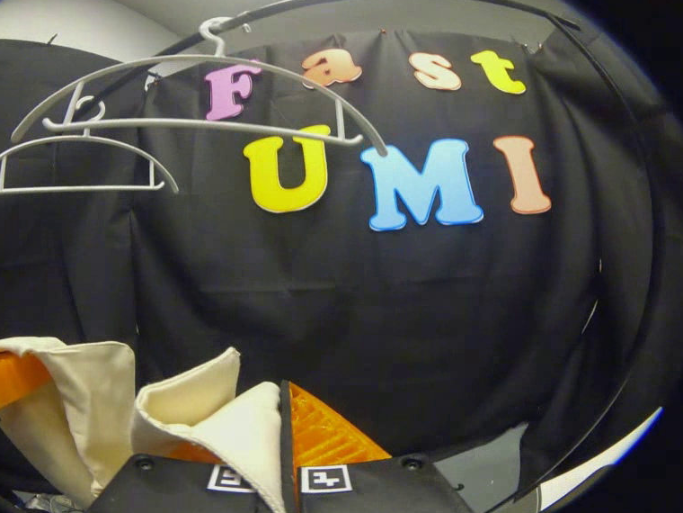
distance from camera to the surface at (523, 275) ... 31.0 inches
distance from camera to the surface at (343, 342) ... 33.5 inches
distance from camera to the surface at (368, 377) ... 33.2 inches
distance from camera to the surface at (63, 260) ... 30.6 inches
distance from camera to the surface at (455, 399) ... 32.4 inches
